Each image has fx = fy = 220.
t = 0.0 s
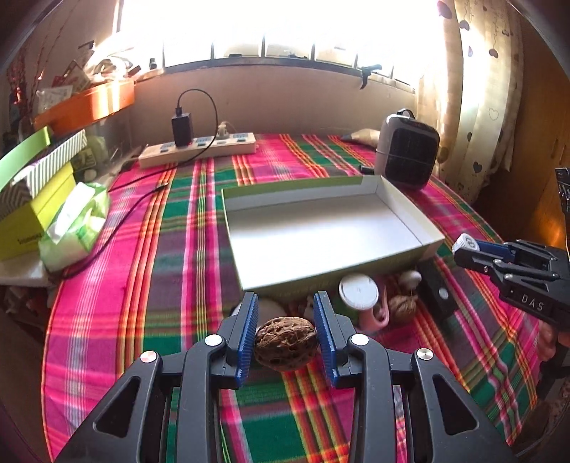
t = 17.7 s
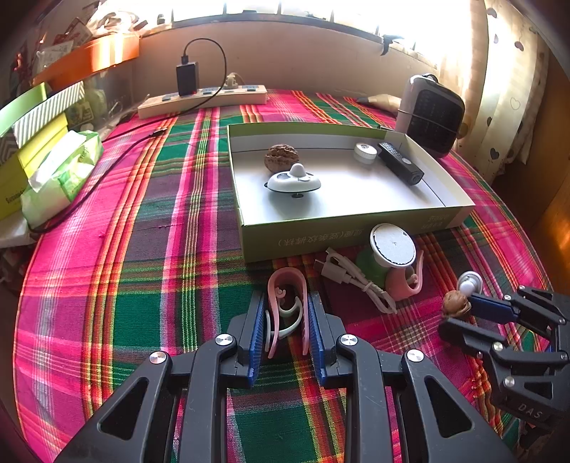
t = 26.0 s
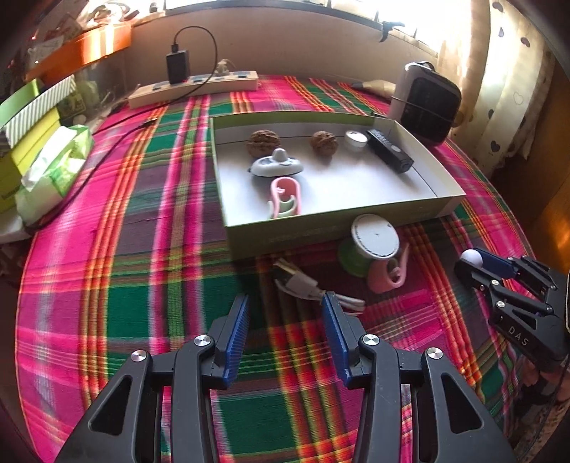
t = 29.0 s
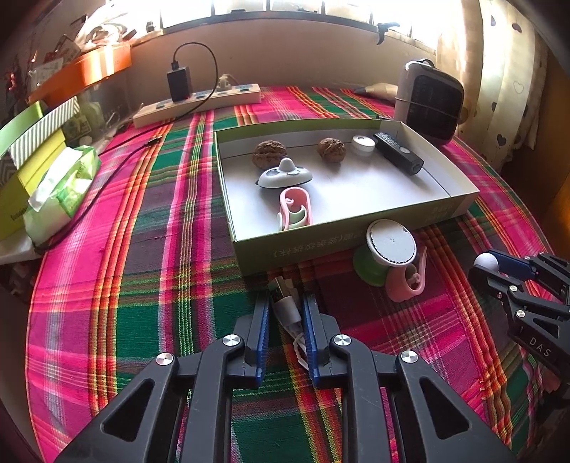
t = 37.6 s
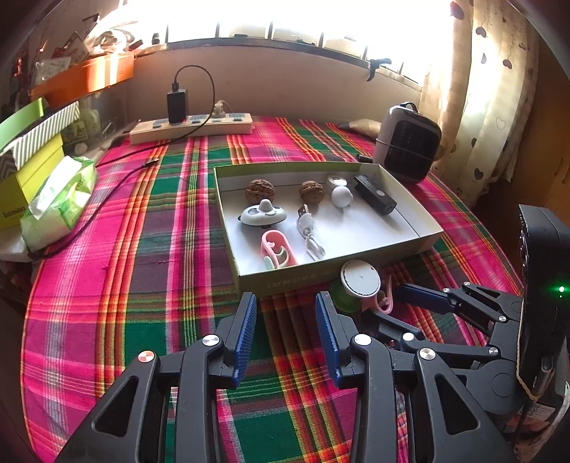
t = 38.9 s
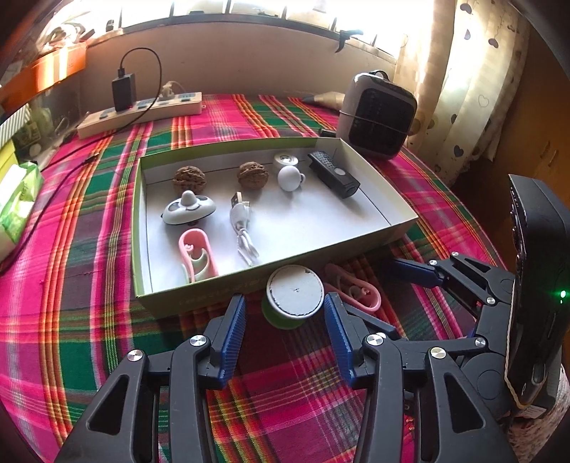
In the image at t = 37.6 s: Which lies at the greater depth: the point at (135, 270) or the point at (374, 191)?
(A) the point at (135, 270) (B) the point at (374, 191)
B
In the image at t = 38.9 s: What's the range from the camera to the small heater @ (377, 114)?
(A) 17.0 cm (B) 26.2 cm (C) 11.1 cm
B
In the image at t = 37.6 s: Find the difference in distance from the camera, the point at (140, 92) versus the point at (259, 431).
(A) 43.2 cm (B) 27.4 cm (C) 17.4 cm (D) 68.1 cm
B
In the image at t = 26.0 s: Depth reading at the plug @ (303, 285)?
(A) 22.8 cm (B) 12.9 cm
B
